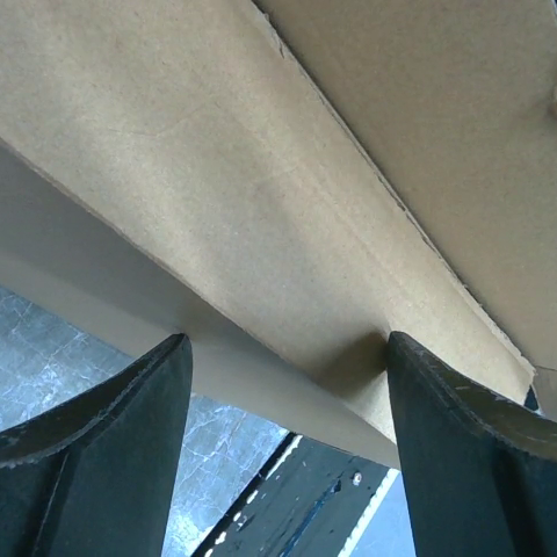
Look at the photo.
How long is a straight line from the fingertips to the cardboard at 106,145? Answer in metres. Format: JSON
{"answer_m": 0.077}

